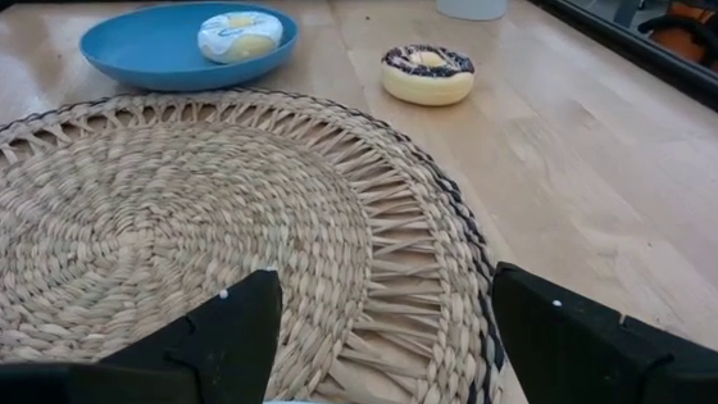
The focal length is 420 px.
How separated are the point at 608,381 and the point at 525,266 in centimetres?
15.9

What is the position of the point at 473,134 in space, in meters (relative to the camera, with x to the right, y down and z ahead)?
(0.088, -0.052, 0.322)

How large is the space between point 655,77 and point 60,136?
52.9 cm

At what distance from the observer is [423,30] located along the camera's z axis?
1.666 ft

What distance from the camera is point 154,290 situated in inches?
7.50

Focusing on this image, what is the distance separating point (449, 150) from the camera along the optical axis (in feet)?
0.992

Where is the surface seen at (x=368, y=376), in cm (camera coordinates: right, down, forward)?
(0.4, 6.9, 16.4)

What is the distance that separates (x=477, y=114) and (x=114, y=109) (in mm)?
291

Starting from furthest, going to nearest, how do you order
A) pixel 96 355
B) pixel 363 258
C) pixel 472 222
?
1. pixel 472 222
2. pixel 363 258
3. pixel 96 355

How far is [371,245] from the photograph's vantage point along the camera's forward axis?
0.221m

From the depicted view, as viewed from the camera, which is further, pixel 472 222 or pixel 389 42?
pixel 389 42

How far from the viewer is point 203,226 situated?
0.226 meters

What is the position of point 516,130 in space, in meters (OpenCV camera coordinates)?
(0.123, -0.056, 0.330)

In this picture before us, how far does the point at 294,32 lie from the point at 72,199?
251 millimetres

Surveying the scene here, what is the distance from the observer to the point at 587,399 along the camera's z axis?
0.071m

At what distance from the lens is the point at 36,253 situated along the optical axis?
8.03 inches

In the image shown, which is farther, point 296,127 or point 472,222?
point 296,127

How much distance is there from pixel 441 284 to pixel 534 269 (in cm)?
5.3

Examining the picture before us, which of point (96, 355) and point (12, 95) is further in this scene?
point (12, 95)

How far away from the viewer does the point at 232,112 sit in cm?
32.5

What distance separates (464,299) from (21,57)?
1.573ft

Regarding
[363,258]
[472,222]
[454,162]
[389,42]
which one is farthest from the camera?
[389,42]

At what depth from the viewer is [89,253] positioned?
0.675 feet
